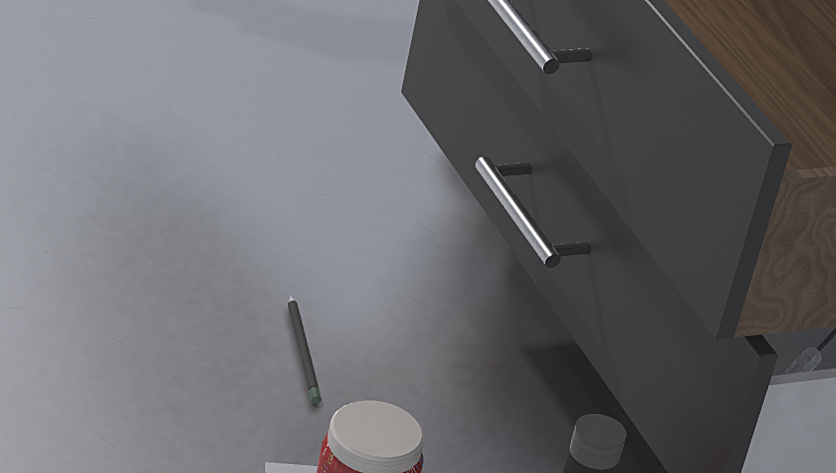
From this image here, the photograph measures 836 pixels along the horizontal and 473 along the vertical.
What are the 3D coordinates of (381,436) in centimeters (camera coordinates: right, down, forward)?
(-2.3, 12.5, 161.4)

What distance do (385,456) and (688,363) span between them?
19.8cm

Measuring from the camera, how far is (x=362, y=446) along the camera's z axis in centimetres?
160.2

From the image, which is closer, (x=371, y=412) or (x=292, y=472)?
(x=371, y=412)

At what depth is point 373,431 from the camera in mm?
1617

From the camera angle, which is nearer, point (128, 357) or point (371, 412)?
point (371, 412)

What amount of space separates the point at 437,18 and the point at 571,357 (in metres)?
0.288

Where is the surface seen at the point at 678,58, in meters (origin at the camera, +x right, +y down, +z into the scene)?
(0.148, -0.101, 1.461)

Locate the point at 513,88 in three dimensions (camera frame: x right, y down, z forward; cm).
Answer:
(6.4, -10.0, 173.3)

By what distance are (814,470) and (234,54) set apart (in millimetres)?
831

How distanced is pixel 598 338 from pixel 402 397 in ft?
0.835

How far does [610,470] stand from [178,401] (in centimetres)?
42.8

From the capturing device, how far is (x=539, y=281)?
67.74 inches

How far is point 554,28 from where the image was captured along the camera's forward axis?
1.596 m

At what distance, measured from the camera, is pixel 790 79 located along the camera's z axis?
171.3 centimetres

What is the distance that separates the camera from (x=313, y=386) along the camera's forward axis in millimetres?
1847

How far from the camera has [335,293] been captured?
1958 millimetres

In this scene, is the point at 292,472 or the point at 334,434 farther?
the point at 292,472

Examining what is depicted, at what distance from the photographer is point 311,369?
186.2 cm

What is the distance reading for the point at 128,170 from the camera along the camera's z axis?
80.53 inches

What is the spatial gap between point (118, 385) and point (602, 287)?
381mm
